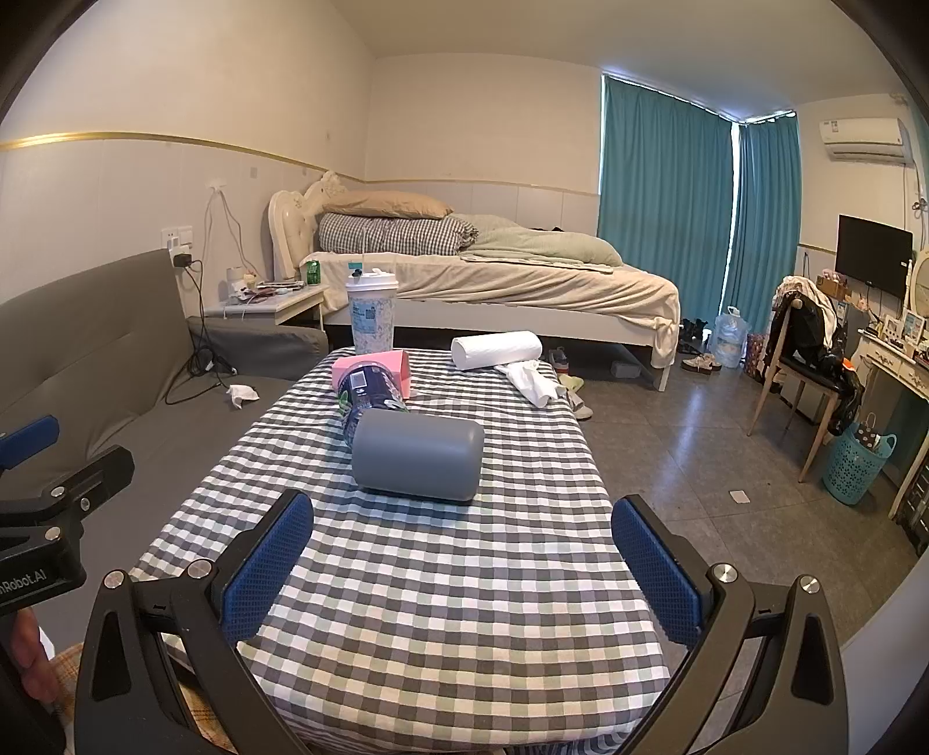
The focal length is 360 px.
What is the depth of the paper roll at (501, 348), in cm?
58.9
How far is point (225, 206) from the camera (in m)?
1.152
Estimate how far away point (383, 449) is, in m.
0.270
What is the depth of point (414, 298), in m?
1.669
